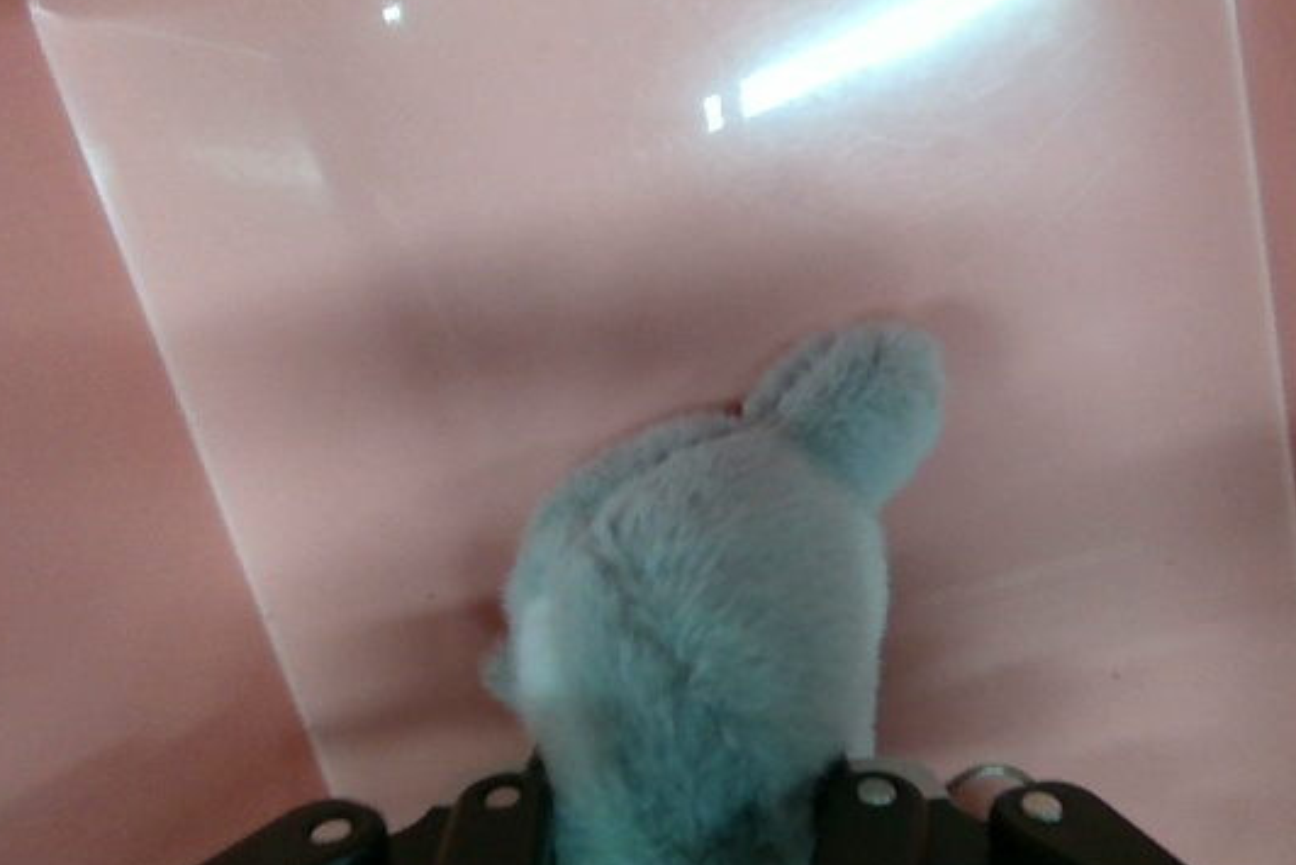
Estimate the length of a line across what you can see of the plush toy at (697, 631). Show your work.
True size: about 5.5 cm
Edges: (508, 592), (877, 669)
Size in pixels = sqrt((877 - 508)^2 + (669 - 592)^2) = 377 px
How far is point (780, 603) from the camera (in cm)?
13.2
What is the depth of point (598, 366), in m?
0.187
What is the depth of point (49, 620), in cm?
16.2
